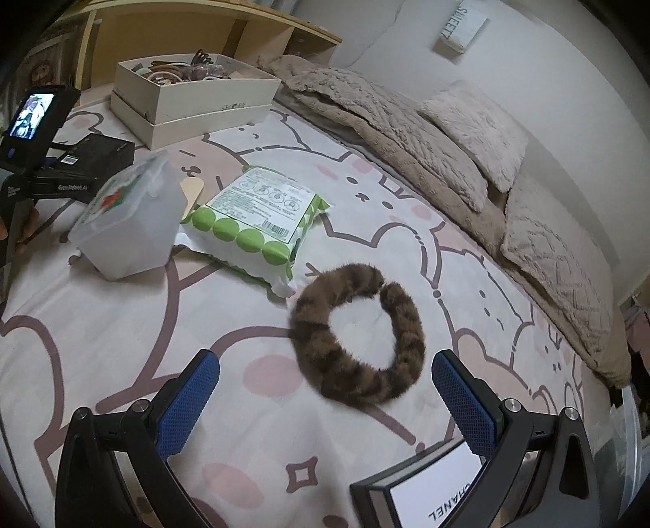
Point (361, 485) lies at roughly 6 in from the camera.
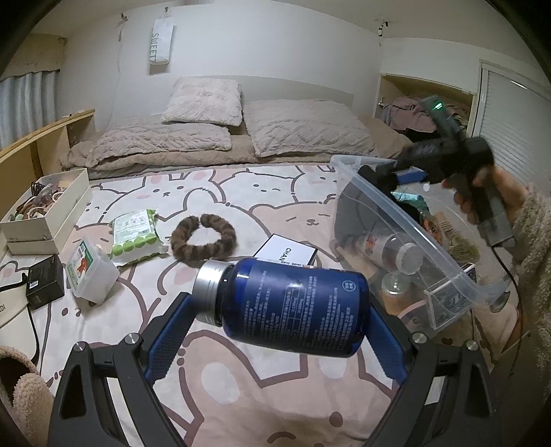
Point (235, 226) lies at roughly 20 in from the camera.
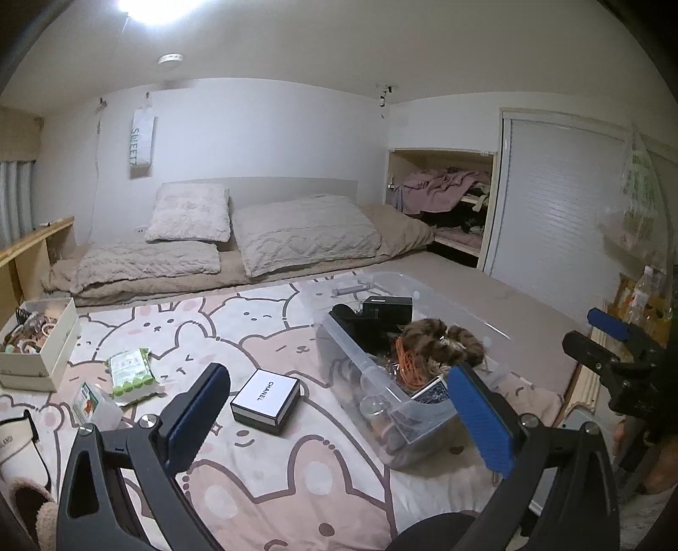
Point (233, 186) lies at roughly 48 in from the camera.
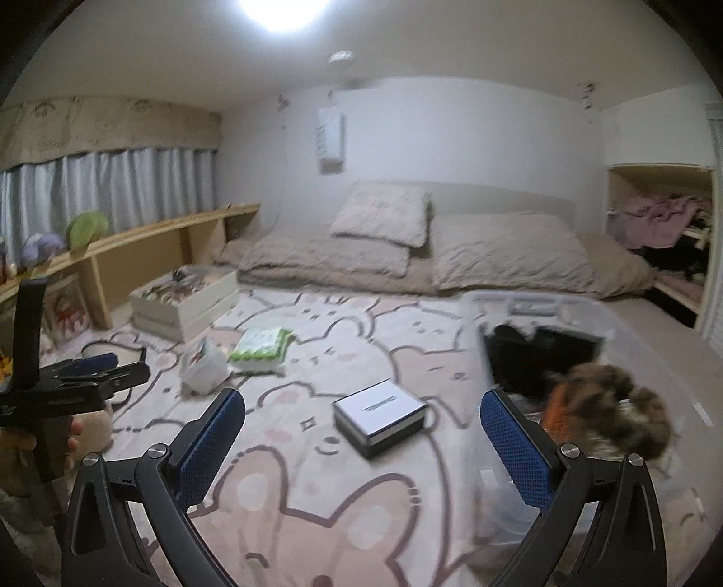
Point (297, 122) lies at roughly 47 in from the camera.
